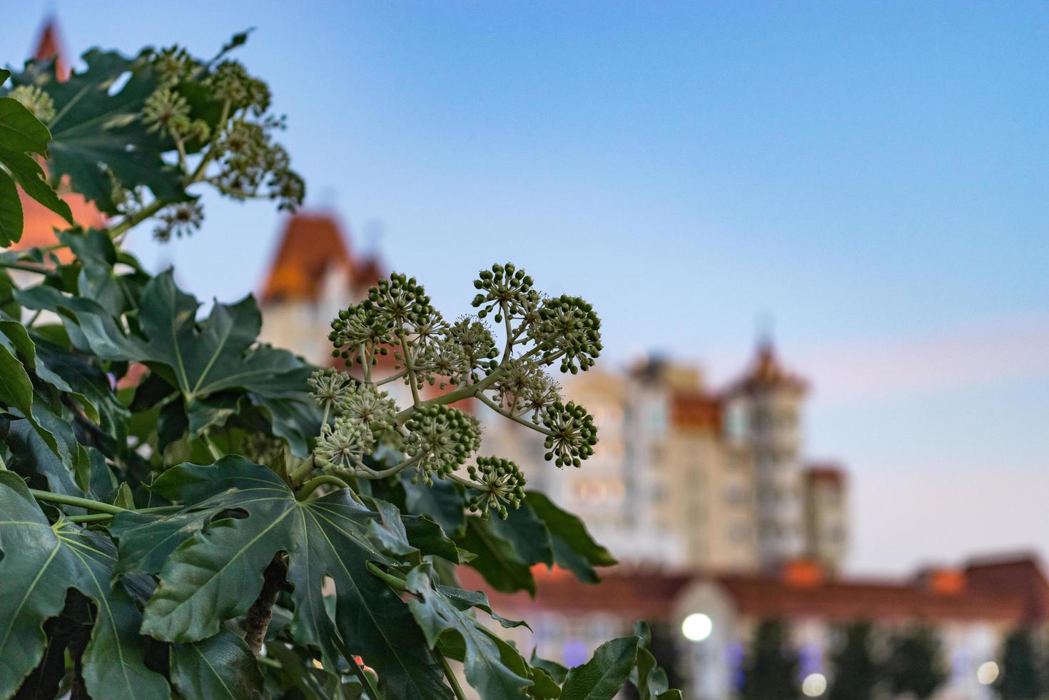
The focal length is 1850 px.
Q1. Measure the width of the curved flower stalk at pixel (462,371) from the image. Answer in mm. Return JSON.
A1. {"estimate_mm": 203}

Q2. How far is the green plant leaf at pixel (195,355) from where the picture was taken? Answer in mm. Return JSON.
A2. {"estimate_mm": 1543}

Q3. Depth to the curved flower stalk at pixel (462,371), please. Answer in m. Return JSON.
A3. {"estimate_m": 1.350}

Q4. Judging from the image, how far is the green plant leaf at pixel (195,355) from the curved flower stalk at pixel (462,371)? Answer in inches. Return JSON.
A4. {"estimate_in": 11.8}

